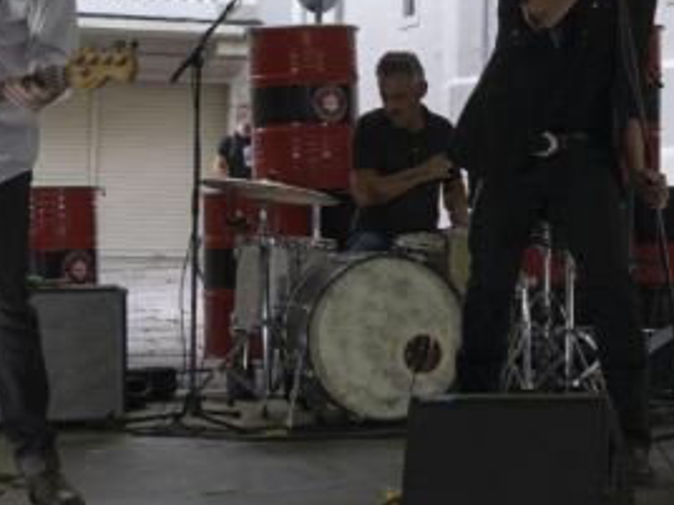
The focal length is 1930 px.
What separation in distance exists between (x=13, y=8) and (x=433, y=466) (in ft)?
6.09

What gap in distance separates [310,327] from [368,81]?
29.0 metres

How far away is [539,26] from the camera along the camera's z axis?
5.61 meters

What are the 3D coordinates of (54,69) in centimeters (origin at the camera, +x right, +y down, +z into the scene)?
(-79, -52, 545)

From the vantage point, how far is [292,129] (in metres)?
10.3

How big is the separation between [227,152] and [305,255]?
11.4 metres

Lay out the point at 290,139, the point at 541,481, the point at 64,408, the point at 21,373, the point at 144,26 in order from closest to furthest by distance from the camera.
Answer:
the point at 541,481
the point at 21,373
the point at 64,408
the point at 290,139
the point at 144,26

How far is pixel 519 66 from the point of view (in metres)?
5.76

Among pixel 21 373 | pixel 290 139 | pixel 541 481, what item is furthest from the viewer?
pixel 290 139

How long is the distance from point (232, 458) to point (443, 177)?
2456 millimetres

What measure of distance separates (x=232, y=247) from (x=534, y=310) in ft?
9.20

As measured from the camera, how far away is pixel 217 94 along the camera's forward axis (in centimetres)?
3421

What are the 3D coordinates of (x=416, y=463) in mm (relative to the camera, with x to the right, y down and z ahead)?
(203, 539, 4962)

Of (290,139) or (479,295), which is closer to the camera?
(479,295)

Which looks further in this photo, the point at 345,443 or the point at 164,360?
the point at 164,360

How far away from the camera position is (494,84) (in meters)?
5.78

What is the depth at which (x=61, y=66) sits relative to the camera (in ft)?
18.0

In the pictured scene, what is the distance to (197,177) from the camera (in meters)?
8.49

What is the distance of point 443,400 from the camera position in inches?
192

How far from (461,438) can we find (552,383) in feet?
11.7

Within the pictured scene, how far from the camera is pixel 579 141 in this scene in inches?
225

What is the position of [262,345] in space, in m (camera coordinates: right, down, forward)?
(-0.35, 0.44, 9.18)

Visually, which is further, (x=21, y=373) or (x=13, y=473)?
(x=13, y=473)
